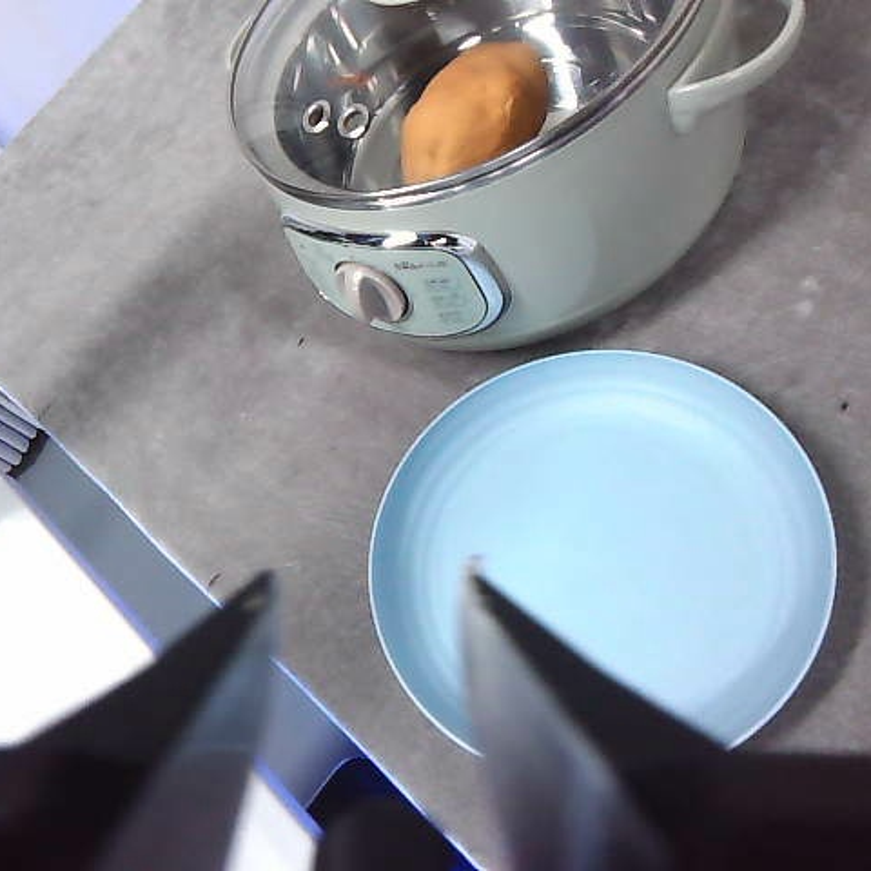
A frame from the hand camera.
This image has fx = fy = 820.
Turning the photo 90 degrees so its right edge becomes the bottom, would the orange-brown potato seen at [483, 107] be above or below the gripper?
Below

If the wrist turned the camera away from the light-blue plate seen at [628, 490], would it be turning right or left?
Left

